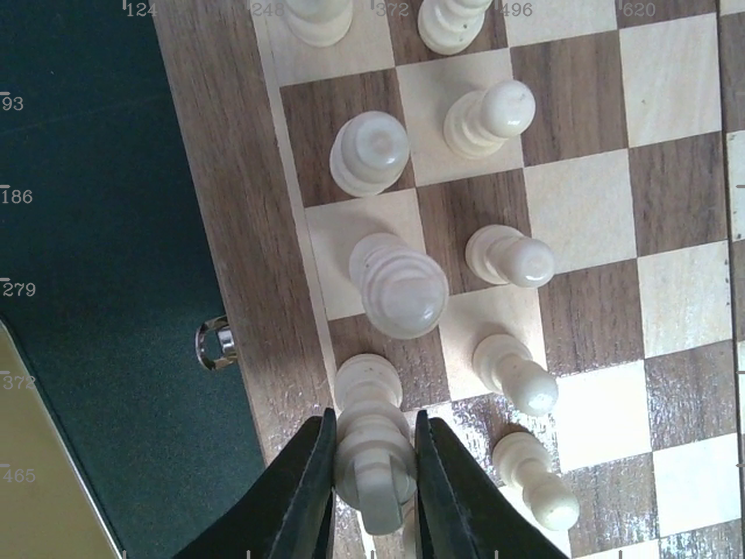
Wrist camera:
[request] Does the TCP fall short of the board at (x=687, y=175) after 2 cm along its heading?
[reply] Yep
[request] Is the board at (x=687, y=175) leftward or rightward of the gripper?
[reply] From what I can see, right.
